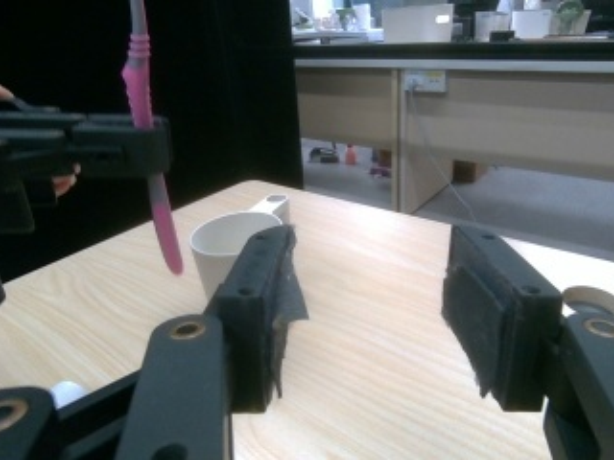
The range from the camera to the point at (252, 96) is 137.4cm.
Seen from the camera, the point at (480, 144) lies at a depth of 157.9cm.
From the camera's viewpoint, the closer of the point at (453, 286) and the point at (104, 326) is the point at (453, 286).
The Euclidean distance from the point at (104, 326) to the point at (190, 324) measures 38.8cm.
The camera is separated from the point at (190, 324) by 7.0cm.
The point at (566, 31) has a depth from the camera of 151.3cm.
